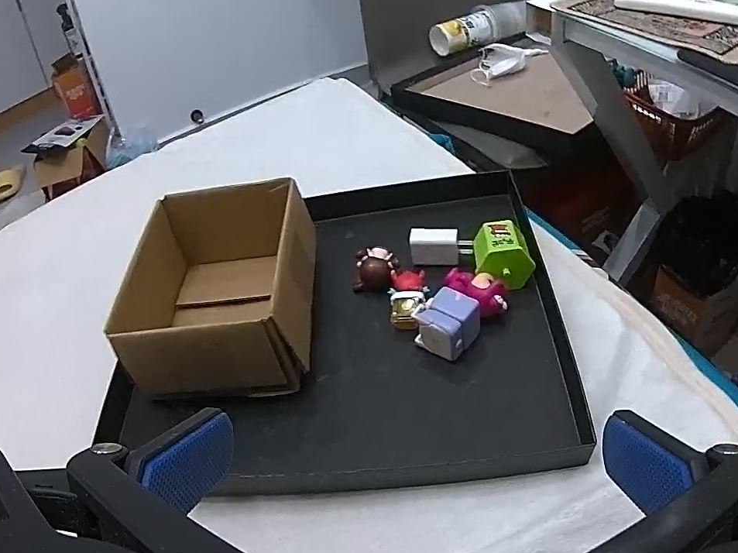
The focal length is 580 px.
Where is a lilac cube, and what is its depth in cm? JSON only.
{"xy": [451, 331], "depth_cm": 47.3}
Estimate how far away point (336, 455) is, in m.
0.444
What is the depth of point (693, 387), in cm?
43.9
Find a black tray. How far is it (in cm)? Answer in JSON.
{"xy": [400, 430], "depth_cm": 45.7}
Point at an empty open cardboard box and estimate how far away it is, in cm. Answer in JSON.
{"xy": [222, 298], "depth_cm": 56.8}
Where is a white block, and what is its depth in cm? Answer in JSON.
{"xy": [433, 245], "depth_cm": 56.5}
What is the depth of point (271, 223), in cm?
58.3
